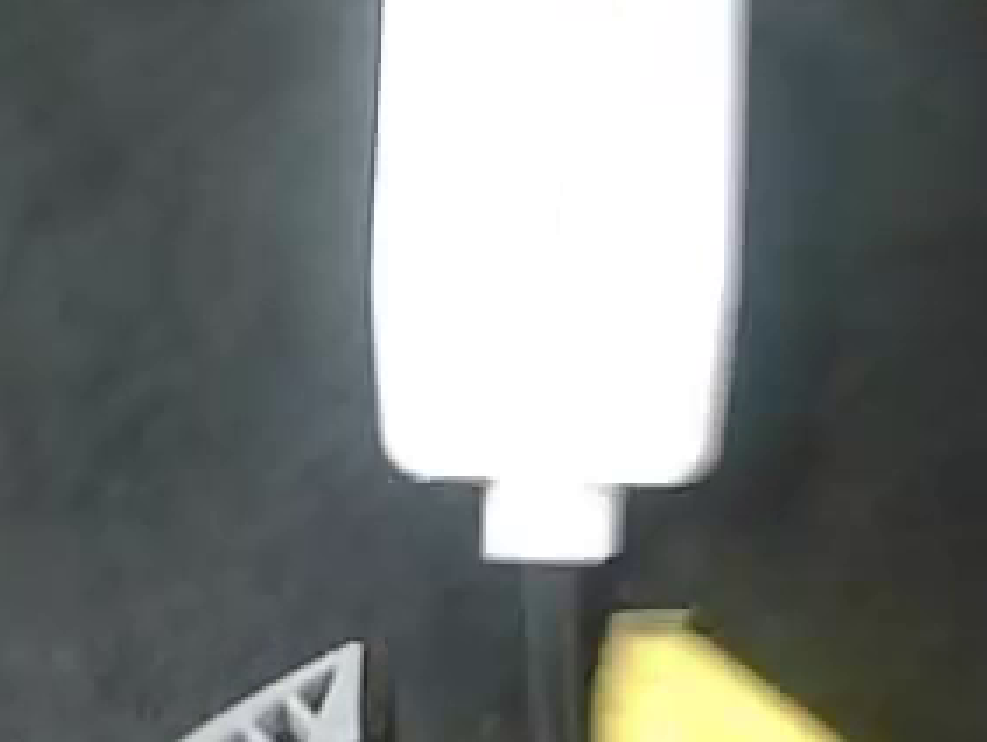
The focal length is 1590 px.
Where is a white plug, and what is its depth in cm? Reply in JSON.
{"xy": [565, 40], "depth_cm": 13.6}
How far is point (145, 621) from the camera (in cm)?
15.7
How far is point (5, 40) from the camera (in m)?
0.163
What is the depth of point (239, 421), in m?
0.158
